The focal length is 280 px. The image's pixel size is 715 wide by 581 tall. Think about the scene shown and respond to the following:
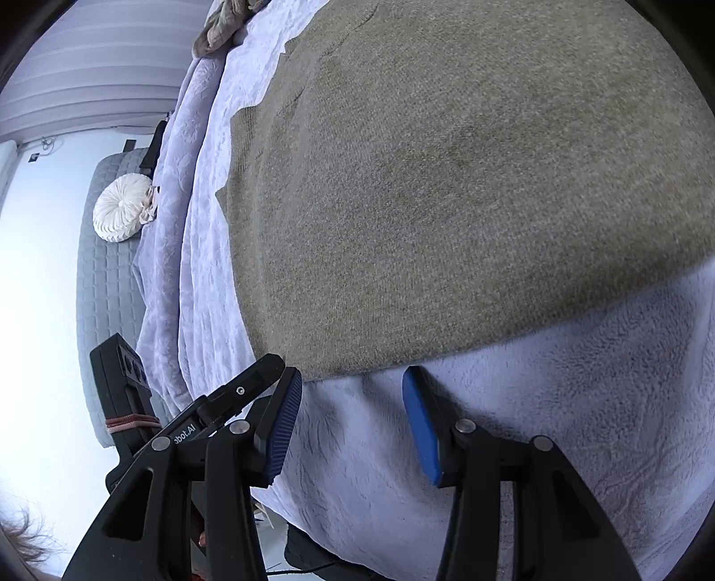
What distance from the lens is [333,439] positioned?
16.5 cm

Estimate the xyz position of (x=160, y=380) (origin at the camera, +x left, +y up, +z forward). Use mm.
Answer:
(588, -246, 667)

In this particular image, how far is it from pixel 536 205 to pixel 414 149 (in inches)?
2.27

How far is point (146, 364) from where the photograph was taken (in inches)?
26.62

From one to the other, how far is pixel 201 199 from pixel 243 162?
0.632ft

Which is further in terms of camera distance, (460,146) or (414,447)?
(414,447)

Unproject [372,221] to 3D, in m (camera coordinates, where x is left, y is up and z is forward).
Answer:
(-0.010, 0.038, 0.125)

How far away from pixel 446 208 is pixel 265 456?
0.107 meters

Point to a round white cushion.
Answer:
(122, 207)

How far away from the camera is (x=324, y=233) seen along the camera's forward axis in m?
0.151

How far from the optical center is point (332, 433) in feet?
0.539

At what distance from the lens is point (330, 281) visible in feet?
0.497

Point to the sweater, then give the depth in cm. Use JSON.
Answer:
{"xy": [447, 201], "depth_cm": 9.6}

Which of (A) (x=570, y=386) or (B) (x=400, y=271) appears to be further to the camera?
(B) (x=400, y=271)

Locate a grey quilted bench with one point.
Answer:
[98, 286]

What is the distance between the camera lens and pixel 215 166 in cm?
32.7

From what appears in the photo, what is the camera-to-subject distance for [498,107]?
72 millimetres

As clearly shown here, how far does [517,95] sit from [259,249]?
0.665 feet

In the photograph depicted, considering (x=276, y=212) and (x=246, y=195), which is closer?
(x=276, y=212)

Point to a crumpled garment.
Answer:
(223, 27)

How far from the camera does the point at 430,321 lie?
10.6cm
